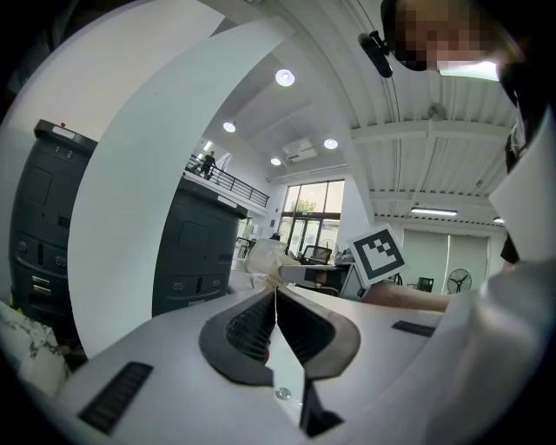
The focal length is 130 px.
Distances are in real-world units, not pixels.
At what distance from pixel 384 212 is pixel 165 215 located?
15.929 feet

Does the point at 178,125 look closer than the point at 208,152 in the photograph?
Yes

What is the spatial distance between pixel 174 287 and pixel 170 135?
578 millimetres

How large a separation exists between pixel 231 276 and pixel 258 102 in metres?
4.811

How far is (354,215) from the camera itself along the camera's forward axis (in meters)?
4.256

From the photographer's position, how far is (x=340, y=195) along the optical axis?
485.9 centimetres

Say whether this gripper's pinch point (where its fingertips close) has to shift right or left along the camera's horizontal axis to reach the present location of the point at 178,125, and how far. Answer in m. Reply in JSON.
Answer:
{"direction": "left", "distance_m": 0.228}

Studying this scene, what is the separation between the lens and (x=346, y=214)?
14.626 ft

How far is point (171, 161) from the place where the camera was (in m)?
0.220

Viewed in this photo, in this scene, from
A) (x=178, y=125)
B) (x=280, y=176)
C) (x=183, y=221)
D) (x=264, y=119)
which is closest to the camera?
(x=178, y=125)

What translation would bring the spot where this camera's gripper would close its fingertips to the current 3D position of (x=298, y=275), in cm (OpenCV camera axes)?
(2.5, 2.7, 8.1)

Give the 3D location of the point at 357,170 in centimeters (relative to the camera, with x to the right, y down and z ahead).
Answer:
(133.4, -85.9, 189.7)

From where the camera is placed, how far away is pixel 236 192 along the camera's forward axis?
5.765 m

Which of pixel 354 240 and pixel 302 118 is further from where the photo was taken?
pixel 302 118

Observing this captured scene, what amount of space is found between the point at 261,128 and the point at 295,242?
485.8 centimetres

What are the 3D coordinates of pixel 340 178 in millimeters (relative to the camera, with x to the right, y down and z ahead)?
(2608, -1793, 4898)

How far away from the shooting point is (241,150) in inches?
222.46

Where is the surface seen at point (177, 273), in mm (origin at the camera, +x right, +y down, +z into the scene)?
(-432, 222, 470)

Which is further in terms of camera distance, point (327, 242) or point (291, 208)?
point (291, 208)

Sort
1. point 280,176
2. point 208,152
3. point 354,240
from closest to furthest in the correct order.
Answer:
point 354,240 → point 208,152 → point 280,176

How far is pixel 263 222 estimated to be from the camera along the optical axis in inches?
270.37

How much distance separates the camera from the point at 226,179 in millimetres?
5425

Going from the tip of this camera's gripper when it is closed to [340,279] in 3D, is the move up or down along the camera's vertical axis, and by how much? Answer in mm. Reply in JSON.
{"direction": "down", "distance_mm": 26}

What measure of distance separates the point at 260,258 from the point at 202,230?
877mm

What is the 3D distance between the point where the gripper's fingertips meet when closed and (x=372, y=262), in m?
0.112

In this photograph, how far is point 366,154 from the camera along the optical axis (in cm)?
171.5

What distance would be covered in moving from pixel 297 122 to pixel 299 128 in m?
0.277
